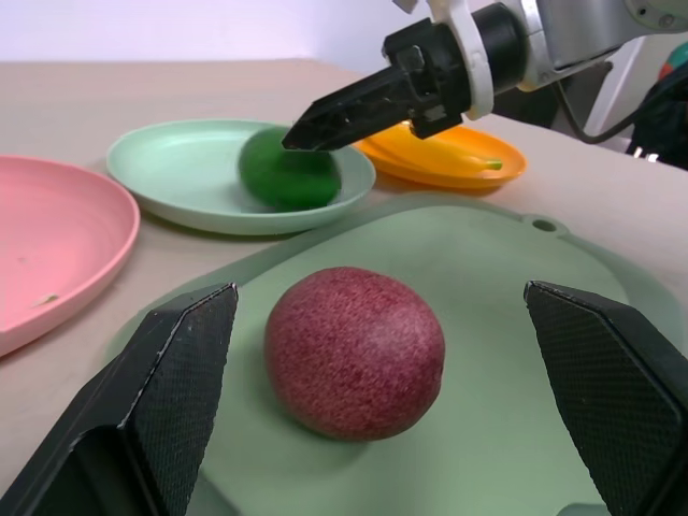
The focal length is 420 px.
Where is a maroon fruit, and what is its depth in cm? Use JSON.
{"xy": [355, 341], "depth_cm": 12.3}
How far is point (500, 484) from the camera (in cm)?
14.6
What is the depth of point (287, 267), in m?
0.24
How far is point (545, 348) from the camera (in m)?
0.09
